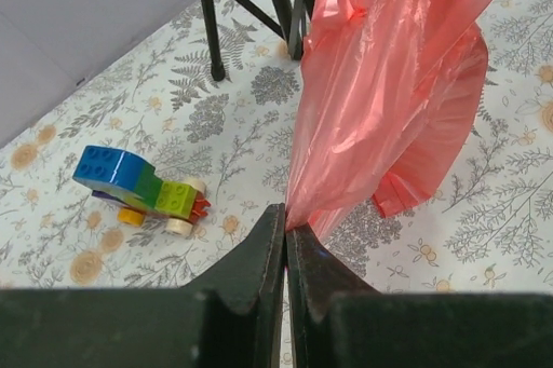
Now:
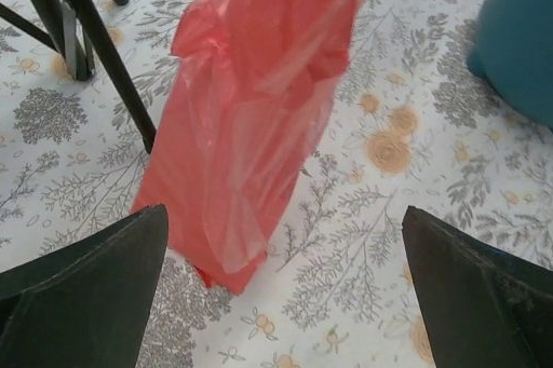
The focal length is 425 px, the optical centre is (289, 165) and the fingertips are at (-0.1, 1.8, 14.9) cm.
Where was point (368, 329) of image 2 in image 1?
[527, 273]
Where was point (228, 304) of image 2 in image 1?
[398, 233]
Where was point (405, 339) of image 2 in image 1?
out of view
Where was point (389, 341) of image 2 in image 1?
[548, 286]
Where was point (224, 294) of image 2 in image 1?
[395, 224]
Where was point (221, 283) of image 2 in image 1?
[393, 215]
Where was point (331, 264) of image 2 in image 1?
[494, 213]
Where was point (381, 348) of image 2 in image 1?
[539, 290]
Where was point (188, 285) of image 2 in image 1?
[367, 214]
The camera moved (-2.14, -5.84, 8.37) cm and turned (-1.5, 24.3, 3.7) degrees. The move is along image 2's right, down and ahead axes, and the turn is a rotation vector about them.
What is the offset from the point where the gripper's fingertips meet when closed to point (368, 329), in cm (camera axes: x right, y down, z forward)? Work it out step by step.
In image 1: (527, 273)
Lens distortion: small
Without the rotation = (527, 273) rotated by (1.5, -24.3, -3.7) degrees = (330, 240)
Disparity in y = 240 − 329 = -89 px
Pixels from centre = 240 − 165 = 75 px
Depth = (focal length × move down − pixels from centre × move ahead) ÷ disparity = (425 × (-5.84) − 75 × 8.37) ÷ (-89) = (-2482 − 627.75) ÷ (-89) = -3109.75 ÷ (-89) = 34.9 cm
Right of the camera = (x − centre x) × depth ÷ focal length = (368 − 289) × 34.9 ÷ 425 = 6.5 cm
Down from the camera = (y − centre y) × depth ÷ focal length = (329 − 165) × 34.9 ÷ 425 = 13.5 cm
Offset = (right, down, depth) − fingertips = (6.5, 13.5, 34.9) − (-0.1, 1.8, 14.9) = (6.6, 11.7, 20.0) cm
Between the fingers? no
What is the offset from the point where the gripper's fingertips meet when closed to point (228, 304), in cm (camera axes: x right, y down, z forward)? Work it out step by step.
In image 1: (398, 233)
Lens distortion: small
Without the rotation = (398, 233) rotated by (1.5, -24.3, -3.7) degrees = (218, 219)
Disparity in y = 219 − 304 = -85 px
Pixels from centre = 219 − 165 = 54 px
Depth = (focal length × move down − pixels from centre × move ahead) ÷ disparity = (425 × (-5.84) − 54 × 8.37) ÷ (-85) = (-2482 − 451.98) ÷ (-85) = -2933.98 ÷ (-85) = 34.5 cm
Right of the camera = (x − centre x) × depth ÷ focal length = (228 − 289) × 34.5 ÷ 425 = -5.0 cm
Down from the camera = (y − centre y) × depth ÷ focal length = (304 − 165) × 34.5 ÷ 425 = 11.3 cm
Offset = (right, down, depth) − fingertips = (-5.0, 11.3, 34.5) − (-0.1, 1.8, 14.9) = (-4.9, 9.5, 19.6) cm
Between the fingers? no
